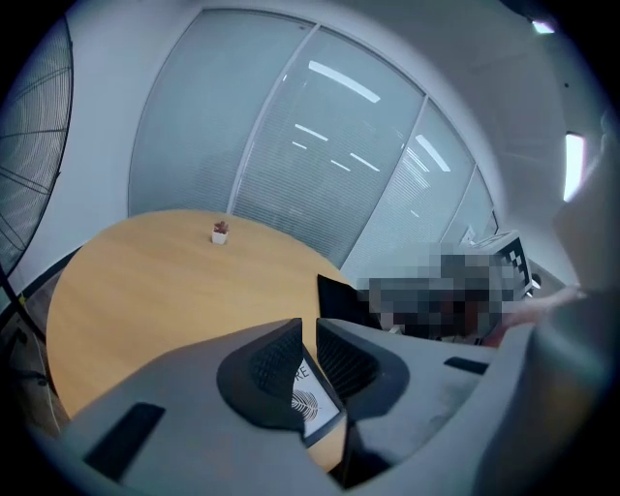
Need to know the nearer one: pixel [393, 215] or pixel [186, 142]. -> pixel [186, 142]
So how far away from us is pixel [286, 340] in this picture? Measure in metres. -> 0.081
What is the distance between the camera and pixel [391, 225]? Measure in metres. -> 1.292
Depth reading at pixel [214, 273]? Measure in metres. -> 0.370
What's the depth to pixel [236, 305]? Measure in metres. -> 0.318
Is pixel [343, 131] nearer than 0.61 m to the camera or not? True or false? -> false
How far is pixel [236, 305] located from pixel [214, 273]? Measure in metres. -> 0.125
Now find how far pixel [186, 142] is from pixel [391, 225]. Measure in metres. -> 1.888
